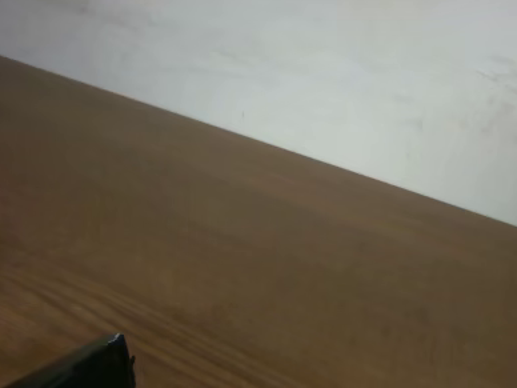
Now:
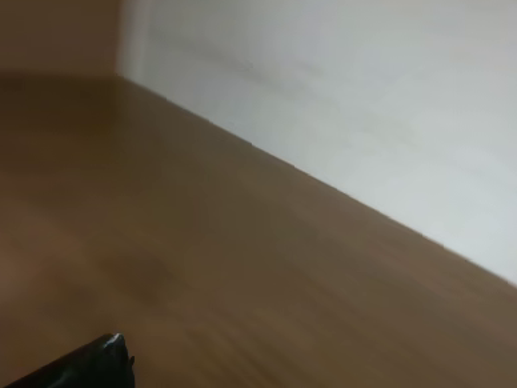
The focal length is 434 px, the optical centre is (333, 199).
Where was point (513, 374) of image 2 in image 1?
[396, 264]
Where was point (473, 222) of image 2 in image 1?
[345, 131]
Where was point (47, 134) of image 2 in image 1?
out of view
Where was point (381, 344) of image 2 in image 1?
[265, 265]
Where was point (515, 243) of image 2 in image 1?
[386, 144]
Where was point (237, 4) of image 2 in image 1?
out of view
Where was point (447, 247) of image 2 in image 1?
[325, 161]
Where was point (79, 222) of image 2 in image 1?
out of view
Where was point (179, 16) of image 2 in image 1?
out of view
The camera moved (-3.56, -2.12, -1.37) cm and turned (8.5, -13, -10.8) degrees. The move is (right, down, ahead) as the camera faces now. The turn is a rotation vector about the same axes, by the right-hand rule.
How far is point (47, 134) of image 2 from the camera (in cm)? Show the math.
Same point in image 1: out of view, so can't triangulate
Depth ≈ 63.0 cm
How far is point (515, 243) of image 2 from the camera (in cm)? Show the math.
Same point in image 1: (386, 144)
Lens distortion: small
With the camera's turn undone = (386, 144) rotated by (-8.5, 13, 10.8) degrees = (493, 228)
Disparity in x = 493 - 515 = -22 px
Pixels from centre = 493 - 333 = 160 px
Depth = (focal length * move right - pixels from centre * move ahead) / disparity = (434 * (-3.56) - 160 * (-1.37)) / (-22) = (-1545.04 - (-219.2)) / (-22) = -1325.84 / (-22) = 60.3 cm
